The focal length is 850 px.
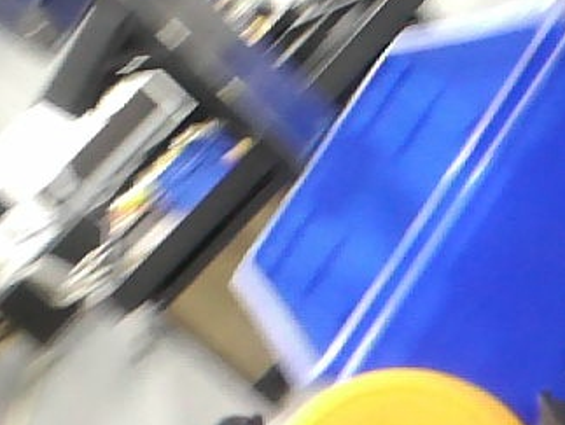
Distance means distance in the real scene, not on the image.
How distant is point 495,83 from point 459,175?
265mm

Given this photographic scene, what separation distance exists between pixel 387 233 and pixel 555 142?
470 mm

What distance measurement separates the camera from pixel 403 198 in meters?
1.021

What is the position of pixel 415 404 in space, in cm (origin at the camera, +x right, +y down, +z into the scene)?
(1.6, 2.4, 10.5)

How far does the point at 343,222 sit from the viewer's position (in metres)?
1.021

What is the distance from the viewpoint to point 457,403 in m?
0.104

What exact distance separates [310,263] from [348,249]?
4.9 centimetres

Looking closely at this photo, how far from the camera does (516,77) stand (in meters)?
0.566

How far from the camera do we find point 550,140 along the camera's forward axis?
1.850ft

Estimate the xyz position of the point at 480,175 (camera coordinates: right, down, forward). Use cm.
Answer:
(13.0, -2.5, 55.6)

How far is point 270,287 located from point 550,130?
0.502 m

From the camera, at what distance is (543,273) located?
0.574 meters

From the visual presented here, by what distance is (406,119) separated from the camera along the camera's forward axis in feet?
3.301

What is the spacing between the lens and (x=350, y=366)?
55.8 centimetres

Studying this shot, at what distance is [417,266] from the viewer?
559 mm

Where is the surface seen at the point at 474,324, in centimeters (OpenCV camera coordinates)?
(13.0, 7.6, 56.8)
